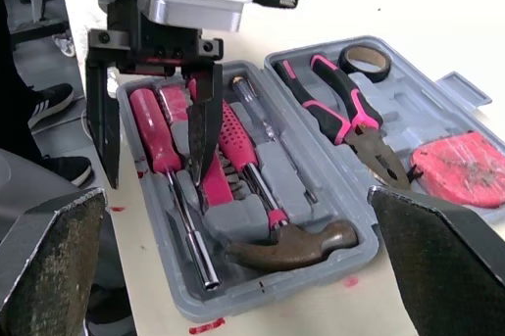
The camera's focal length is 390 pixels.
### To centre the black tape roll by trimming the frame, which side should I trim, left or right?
left

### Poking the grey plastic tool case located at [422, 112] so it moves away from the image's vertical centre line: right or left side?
left

